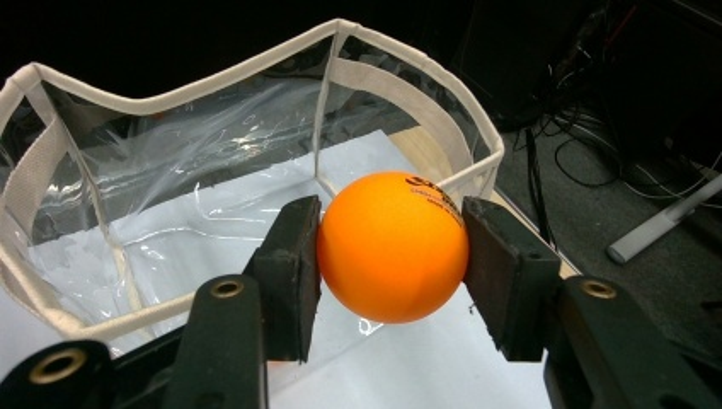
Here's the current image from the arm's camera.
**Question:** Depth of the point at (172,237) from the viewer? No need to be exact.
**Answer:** That's 38 cm.

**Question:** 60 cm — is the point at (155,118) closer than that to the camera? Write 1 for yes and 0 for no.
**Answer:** 1

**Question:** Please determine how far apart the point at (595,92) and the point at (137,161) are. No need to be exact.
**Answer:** They're about 196 cm apart.

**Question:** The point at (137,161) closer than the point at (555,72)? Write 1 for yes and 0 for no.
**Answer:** 1

